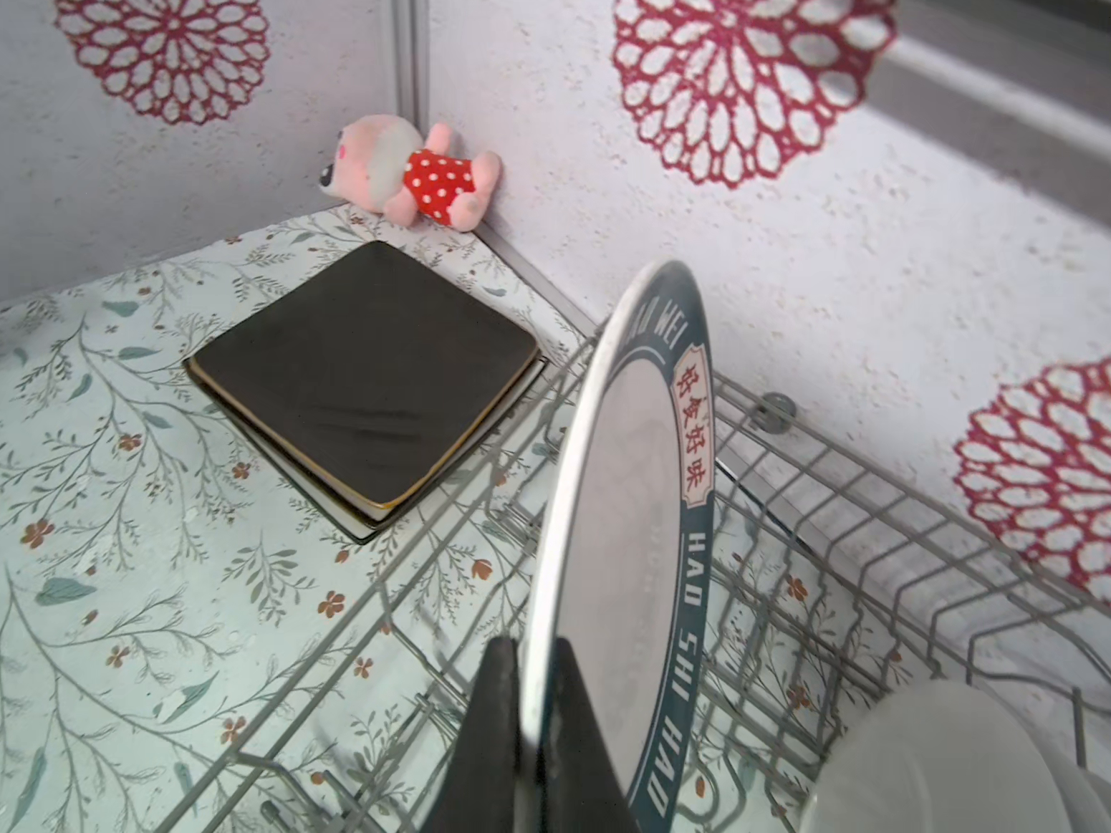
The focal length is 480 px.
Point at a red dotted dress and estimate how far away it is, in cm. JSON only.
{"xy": [438, 177], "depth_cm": 54.8}
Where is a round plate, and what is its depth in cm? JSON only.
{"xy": [624, 559], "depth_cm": 15.7}
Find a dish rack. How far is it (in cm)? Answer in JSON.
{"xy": [867, 595], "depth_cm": 38.1}
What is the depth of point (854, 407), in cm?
38.6
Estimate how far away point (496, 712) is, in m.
0.07
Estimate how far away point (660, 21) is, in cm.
36.9
